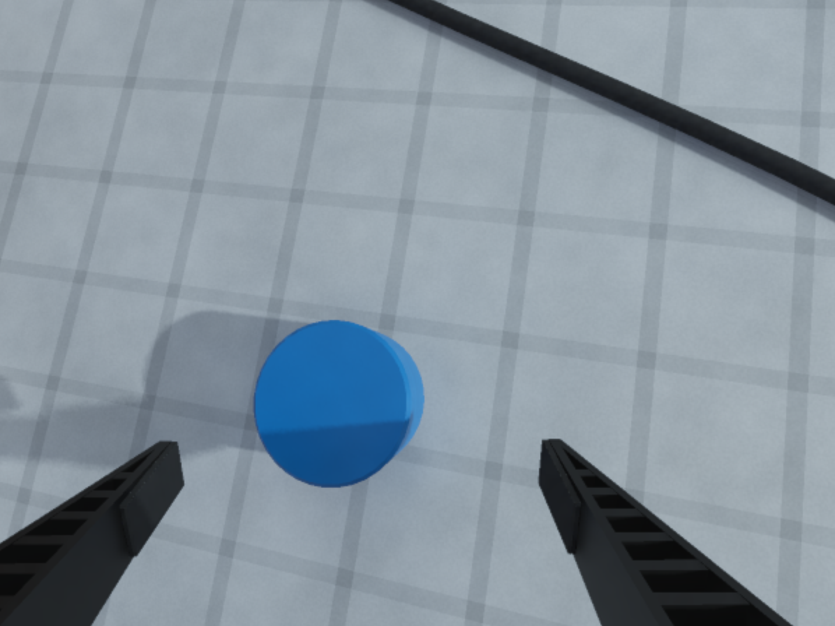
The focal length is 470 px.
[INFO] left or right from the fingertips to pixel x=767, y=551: right
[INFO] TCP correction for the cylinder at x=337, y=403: 0.8 centimetres to the left and 0.2 centimetres up
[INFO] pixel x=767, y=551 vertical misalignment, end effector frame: 4.0 centimetres down
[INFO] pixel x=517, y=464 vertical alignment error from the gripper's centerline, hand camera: 2.6 centimetres down
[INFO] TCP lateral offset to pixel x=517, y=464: 4.6 centimetres to the right
